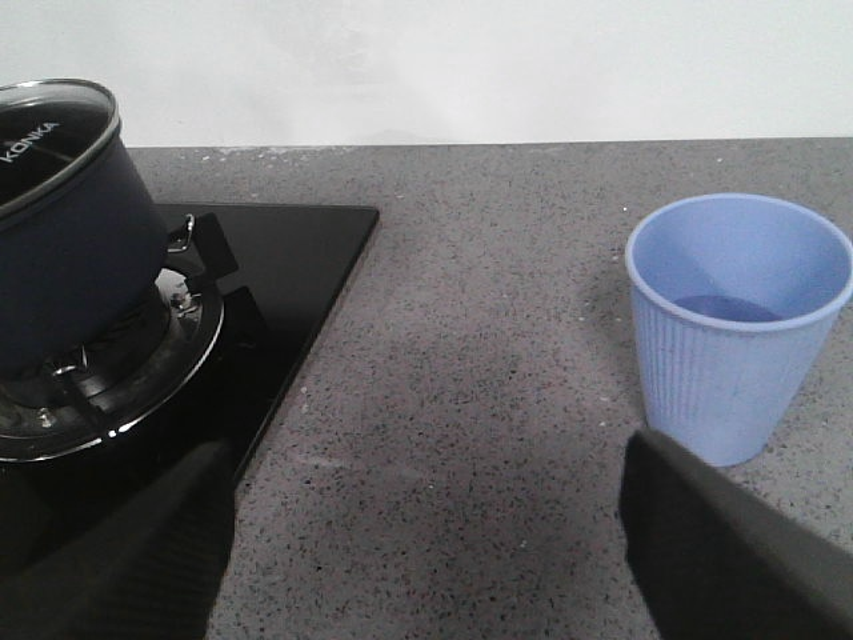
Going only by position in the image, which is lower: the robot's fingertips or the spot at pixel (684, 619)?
the spot at pixel (684, 619)
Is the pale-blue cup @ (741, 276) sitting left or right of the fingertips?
right
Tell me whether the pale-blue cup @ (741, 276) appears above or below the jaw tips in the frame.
above
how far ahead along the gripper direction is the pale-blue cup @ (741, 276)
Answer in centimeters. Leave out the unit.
16.3
